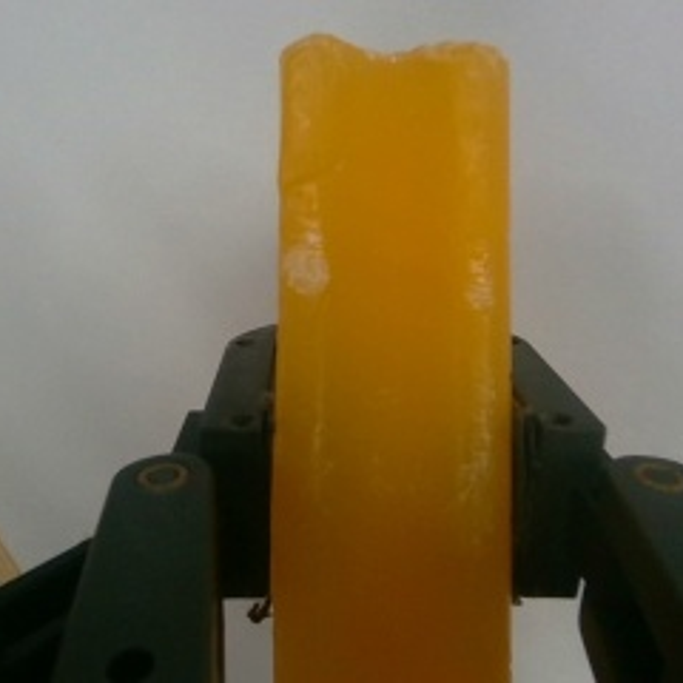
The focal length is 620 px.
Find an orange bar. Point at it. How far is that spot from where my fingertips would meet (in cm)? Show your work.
Where the fingertips would meet: at (369, 377), depth ≈ 11.2 cm
Orange bar: at (391, 488), depth ≈ 7.5 cm
Forward = object depth - fingertip depth = 7.5 - 11.2 = -3.7 cm
Right of the fingertips ≈ 0.0 cm
Down from the fingertips ≈ 1.1 cm
Distance = sqrt(forward^2 + right^2 + down^2) = sqrt((-3.7)^2 + 0.0^2 + 1.1^2) = 3.9 cm
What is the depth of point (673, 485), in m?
0.070
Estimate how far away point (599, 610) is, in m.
0.070
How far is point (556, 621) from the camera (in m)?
0.158
